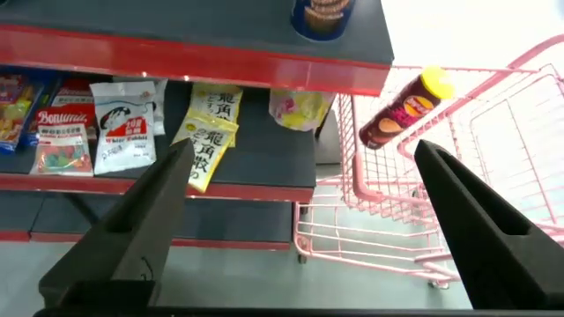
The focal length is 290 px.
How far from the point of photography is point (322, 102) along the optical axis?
0.70 m

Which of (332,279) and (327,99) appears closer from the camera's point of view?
(327,99)

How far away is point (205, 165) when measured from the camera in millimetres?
666

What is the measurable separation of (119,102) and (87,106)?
0.07 metres

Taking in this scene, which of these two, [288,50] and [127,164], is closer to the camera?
[288,50]

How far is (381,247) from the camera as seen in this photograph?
3.876 feet

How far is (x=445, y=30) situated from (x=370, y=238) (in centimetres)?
162.3

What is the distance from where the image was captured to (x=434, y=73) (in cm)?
50.4

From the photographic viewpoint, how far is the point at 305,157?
2.424ft

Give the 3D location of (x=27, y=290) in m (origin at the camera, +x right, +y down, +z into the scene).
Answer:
(-0.854, 0.440, 0.979)

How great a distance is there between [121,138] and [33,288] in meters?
0.75

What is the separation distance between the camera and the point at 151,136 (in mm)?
675

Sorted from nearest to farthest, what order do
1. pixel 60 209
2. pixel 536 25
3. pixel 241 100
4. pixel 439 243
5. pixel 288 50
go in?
pixel 288 50, pixel 241 100, pixel 60 209, pixel 439 243, pixel 536 25

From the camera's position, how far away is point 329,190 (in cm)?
125.5

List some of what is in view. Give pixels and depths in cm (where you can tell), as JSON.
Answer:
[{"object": "maroon yellow-lidded tube", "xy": [405, 110], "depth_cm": 54.7}, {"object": "pink wire cart", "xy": [354, 158]}]

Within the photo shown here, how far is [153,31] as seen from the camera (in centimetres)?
30.0

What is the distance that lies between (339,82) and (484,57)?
6.914ft

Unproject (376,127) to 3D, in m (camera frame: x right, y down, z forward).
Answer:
(0.203, -0.069, 0.611)
